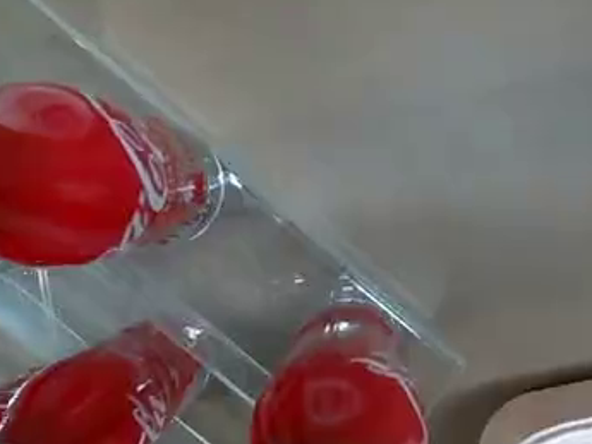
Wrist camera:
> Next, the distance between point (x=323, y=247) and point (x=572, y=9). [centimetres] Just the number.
21.9
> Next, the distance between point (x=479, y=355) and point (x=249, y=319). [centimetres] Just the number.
15.6
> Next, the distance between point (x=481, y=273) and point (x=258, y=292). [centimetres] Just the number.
14.8
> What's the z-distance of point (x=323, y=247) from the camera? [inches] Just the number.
17.3
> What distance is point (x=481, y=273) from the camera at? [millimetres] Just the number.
427
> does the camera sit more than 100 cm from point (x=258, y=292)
No
